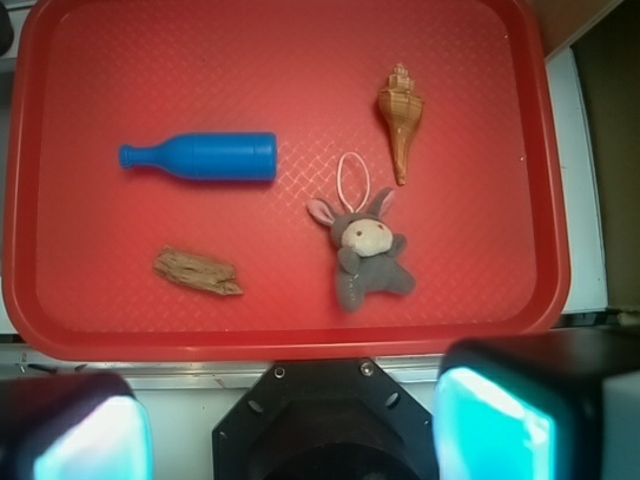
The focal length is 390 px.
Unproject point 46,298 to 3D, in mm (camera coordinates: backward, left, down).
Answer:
(-265, 200, 43)

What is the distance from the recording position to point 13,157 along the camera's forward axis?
259 mm

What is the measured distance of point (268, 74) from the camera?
0.29m

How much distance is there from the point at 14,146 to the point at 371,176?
264 mm

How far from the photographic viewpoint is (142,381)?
26.4 centimetres

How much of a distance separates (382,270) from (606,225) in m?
0.19

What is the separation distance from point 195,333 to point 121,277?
67mm

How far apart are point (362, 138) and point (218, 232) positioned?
0.414 feet

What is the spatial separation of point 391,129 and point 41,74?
0.27m

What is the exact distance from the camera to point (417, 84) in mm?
296

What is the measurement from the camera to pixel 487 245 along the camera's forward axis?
0.958 ft

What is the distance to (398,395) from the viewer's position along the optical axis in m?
0.26

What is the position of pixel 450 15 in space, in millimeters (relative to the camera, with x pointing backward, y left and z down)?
(-303, -104, -176)

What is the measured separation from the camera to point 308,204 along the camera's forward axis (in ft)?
0.91

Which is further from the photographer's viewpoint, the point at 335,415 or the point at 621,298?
the point at 621,298

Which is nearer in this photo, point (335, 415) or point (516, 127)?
point (335, 415)

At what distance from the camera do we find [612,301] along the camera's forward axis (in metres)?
0.30

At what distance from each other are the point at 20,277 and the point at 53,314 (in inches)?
1.40

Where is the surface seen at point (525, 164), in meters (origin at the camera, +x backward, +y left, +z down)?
(-0.299, -0.157, -0.057)

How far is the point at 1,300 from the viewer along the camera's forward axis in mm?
263
